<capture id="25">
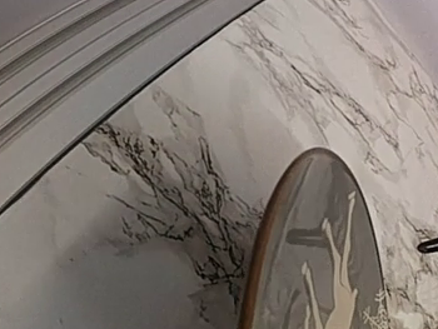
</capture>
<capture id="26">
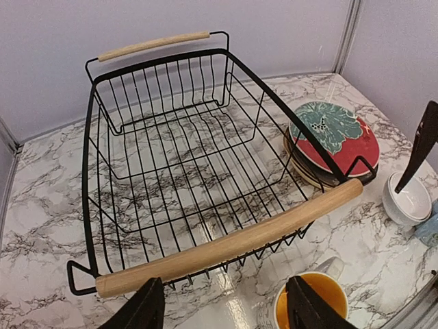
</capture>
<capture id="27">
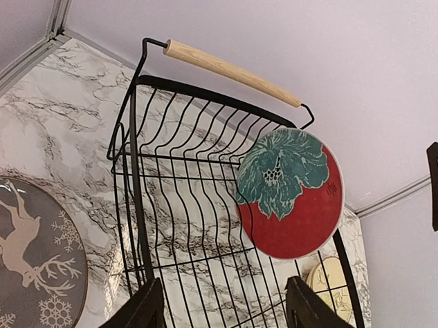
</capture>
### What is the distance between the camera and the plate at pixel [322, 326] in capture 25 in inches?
6.5

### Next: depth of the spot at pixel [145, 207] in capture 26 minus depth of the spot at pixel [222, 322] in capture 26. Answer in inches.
4.7

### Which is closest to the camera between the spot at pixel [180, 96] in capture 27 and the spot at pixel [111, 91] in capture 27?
spot at pixel [111, 91] in capture 27

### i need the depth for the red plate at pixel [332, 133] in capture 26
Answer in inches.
18.5

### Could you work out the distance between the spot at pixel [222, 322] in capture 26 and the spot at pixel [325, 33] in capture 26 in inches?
33.8

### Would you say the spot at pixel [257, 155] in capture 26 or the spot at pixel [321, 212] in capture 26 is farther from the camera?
spot at pixel [257, 155] in capture 26

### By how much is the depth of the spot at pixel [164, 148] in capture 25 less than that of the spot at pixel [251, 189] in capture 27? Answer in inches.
8.4

